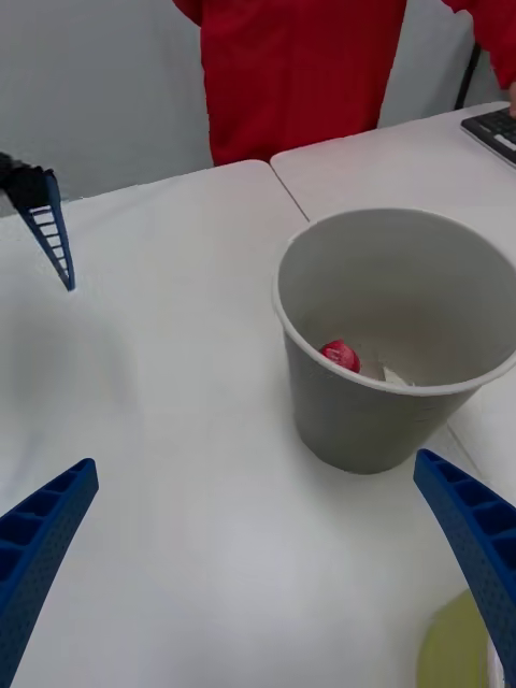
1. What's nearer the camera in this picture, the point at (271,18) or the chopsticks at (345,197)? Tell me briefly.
I don't see any chopsticks in this image.
